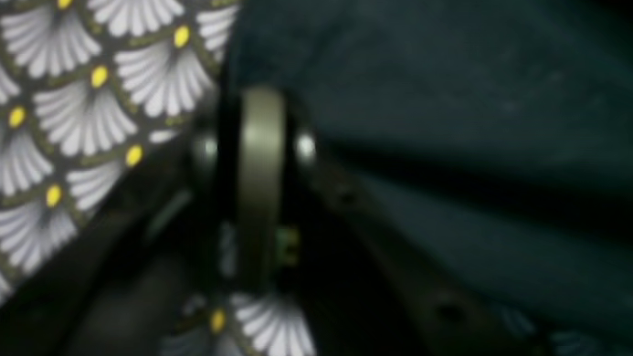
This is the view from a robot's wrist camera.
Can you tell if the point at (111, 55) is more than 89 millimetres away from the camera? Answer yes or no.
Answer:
Yes
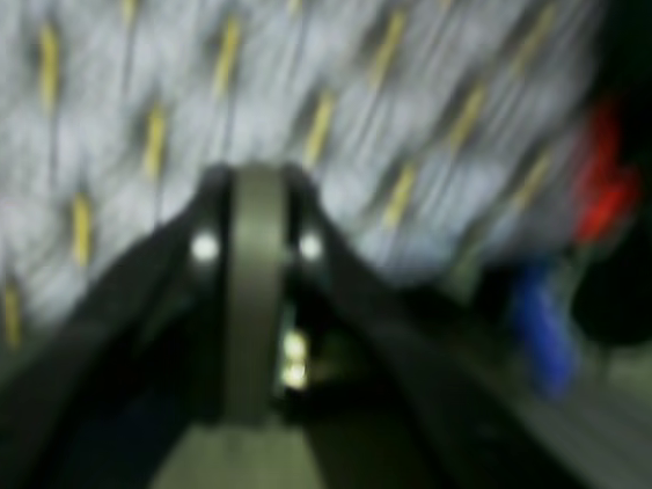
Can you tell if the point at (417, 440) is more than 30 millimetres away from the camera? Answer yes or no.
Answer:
Yes
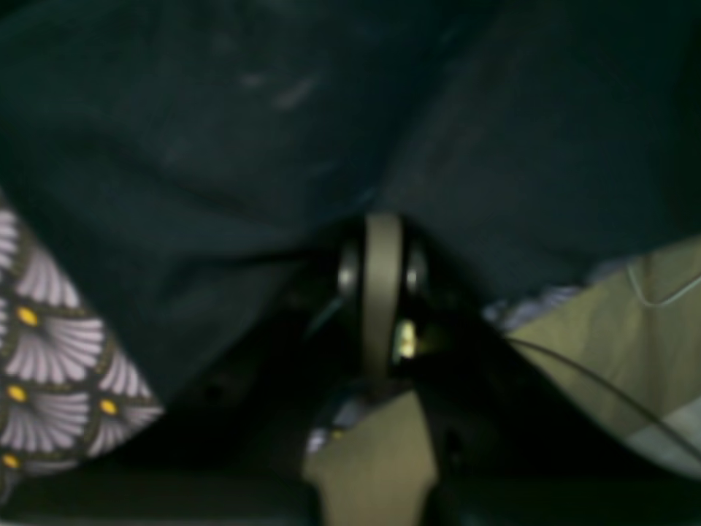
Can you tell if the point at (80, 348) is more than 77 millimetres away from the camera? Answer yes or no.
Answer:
Yes
